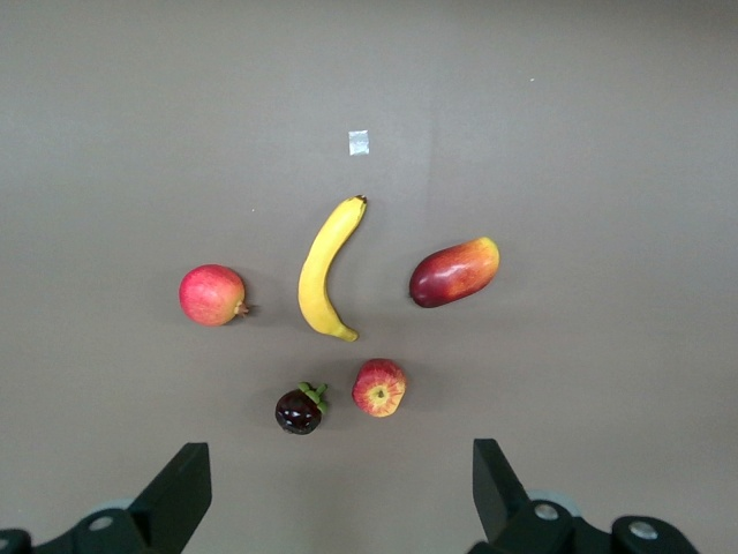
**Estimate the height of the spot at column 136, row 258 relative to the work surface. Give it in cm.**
roughly 0.0 centimetres

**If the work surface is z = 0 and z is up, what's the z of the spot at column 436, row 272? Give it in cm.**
roughly 5.4 centimetres

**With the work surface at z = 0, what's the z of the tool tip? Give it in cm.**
roughly 43.8 centimetres

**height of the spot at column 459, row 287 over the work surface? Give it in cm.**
roughly 5.5 centimetres

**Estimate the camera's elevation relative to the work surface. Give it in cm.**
roughly 59.0 centimetres

